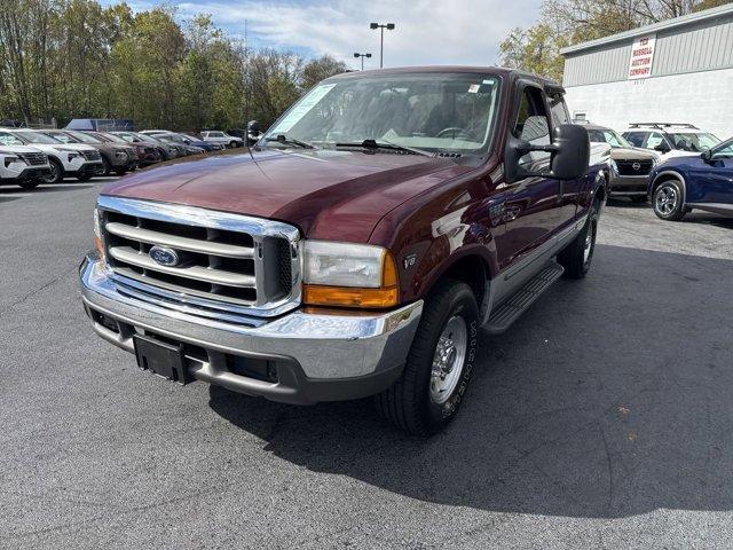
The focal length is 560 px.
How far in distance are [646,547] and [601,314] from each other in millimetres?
3228

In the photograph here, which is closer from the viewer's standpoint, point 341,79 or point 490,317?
point 490,317

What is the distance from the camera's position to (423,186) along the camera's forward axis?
8.87 feet

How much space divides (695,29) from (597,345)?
20.6m

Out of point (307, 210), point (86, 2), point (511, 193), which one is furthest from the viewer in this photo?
point (86, 2)

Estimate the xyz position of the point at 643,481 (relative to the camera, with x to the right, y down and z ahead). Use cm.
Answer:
(137, 102, 276)

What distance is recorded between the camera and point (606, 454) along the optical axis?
2.98 metres

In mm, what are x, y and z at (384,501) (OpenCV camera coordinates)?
(82, 1049, 2584)

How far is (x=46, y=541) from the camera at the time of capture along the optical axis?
2.27 metres

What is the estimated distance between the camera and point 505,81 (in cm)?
372

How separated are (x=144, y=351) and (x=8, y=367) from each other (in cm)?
183

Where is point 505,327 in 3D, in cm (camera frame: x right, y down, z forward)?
(89, 33, 354)

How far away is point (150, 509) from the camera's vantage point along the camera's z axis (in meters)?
2.47

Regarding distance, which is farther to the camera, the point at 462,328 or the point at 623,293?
the point at 623,293

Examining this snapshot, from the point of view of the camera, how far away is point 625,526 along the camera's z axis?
2453mm

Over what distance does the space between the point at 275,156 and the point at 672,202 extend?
994cm

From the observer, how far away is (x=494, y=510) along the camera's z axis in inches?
99.7

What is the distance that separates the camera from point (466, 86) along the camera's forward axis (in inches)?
147

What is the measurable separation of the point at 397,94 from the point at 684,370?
113 inches

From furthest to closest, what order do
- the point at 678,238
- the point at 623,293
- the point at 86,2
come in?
1. the point at 86,2
2. the point at 678,238
3. the point at 623,293

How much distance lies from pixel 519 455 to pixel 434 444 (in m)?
0.45

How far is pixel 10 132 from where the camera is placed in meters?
15.6

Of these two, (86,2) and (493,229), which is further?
(86,2)
